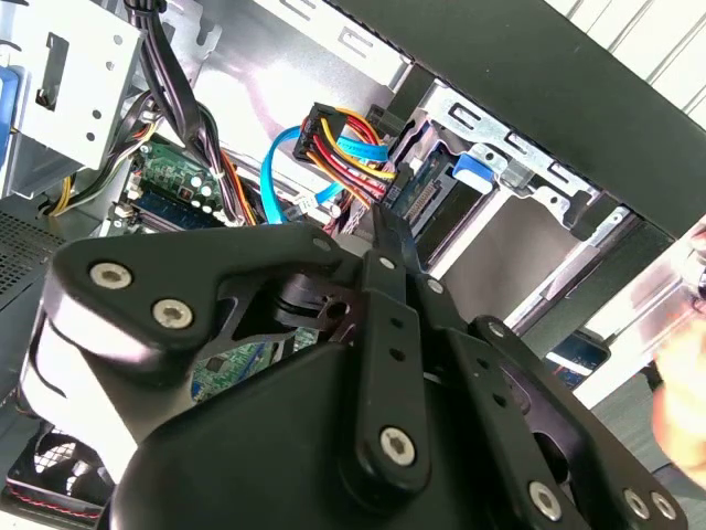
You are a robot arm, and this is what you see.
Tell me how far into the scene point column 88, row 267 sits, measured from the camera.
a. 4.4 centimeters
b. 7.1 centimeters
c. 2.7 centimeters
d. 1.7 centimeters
b
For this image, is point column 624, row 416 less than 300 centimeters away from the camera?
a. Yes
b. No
a
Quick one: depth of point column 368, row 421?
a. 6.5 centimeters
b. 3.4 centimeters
a
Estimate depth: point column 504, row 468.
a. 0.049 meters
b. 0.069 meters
b
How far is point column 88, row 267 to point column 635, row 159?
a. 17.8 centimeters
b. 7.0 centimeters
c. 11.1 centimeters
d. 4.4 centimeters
a
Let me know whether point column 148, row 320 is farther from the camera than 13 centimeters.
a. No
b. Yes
a
